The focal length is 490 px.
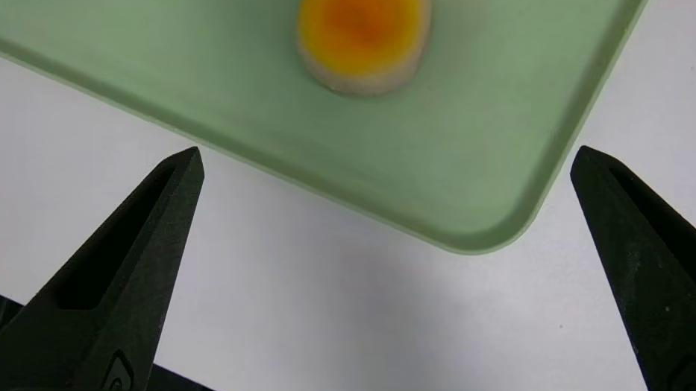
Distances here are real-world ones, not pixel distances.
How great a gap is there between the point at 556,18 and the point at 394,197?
0.121 meters

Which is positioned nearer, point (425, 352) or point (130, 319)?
point (130, 319)

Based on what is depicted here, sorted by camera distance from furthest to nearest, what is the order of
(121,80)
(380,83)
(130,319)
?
(121,80)
(380,83)
(130,319)

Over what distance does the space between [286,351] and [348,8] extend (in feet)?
0.633

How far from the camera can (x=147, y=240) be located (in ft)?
0.284

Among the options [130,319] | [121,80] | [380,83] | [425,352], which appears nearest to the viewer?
[130,319]

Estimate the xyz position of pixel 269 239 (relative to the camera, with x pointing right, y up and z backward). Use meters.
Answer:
(-0.044, -0.025, -0.273)

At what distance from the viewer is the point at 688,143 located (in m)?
0.246

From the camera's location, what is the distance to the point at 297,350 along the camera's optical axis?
28.6 centimetres

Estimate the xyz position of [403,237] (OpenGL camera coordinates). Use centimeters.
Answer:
(3.1, -2.3, -26.7)

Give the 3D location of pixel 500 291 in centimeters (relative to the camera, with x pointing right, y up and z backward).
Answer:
(8.4, -5.3, -26.9)

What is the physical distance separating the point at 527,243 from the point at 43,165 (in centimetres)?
27.5

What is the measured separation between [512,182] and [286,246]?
0.128 m

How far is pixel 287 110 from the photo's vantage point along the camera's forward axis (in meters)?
0.256

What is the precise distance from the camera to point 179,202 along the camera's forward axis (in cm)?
10.3

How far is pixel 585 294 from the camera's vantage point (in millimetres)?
265

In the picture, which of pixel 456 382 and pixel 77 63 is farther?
pixel 456 382

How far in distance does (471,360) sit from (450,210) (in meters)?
0.089

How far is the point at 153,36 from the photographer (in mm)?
253

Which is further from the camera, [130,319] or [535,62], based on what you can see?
[535,62]

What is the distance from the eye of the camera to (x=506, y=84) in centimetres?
24.5

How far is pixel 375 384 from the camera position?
28.6 cm

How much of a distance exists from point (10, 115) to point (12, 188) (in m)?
0.043
